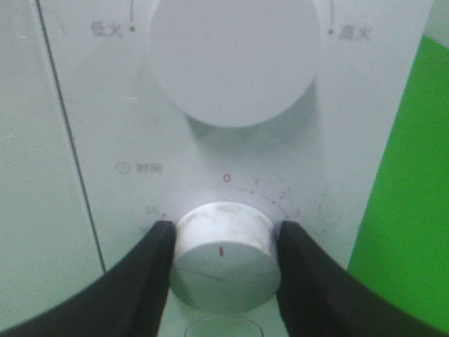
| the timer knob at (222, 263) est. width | 32 mm. |
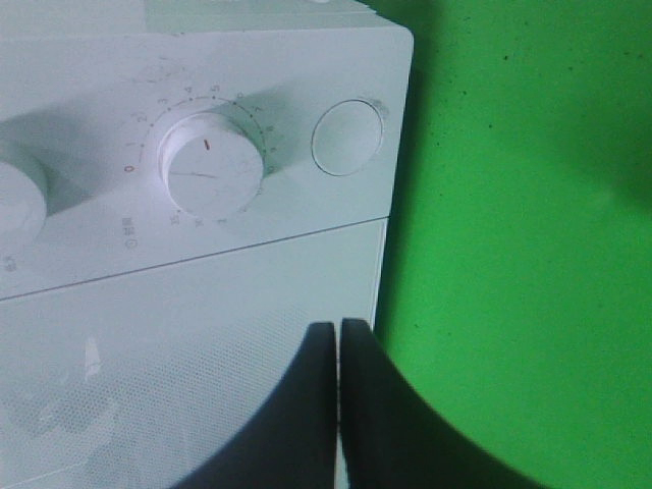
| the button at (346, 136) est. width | 34 mm. |
